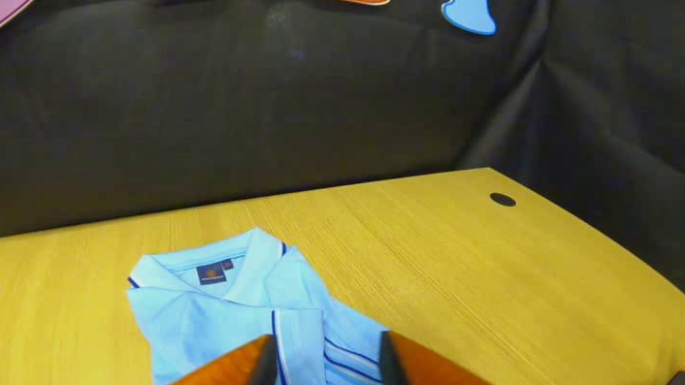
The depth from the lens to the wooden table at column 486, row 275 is 31.0 cm.
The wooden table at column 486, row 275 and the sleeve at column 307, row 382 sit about 23.6 cm from each other.
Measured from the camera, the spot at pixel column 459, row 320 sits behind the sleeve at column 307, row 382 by 8.0 cm.
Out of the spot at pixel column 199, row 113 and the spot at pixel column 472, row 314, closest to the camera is the spot at pixel column 472, row 314.
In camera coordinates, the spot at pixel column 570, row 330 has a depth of 23.1 cm.
